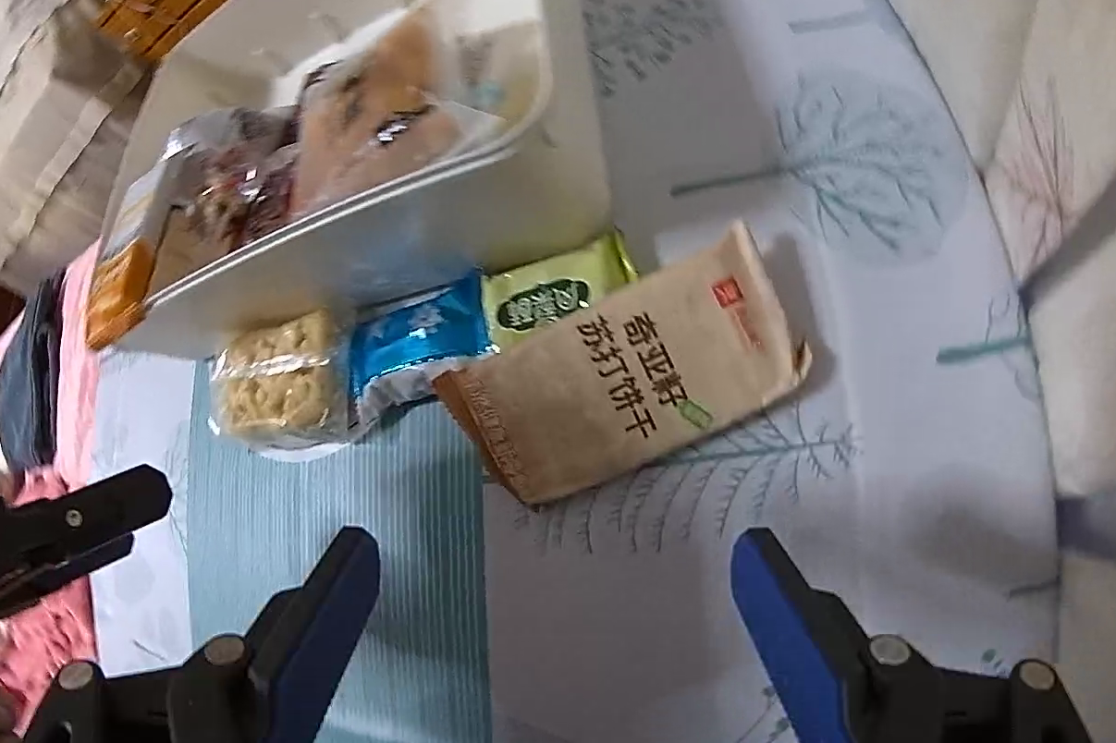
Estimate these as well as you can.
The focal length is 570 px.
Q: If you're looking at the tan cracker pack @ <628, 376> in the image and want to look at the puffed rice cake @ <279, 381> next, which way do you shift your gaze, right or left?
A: left
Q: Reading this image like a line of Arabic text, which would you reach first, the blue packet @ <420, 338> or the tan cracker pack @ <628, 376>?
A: the tan cracker pack
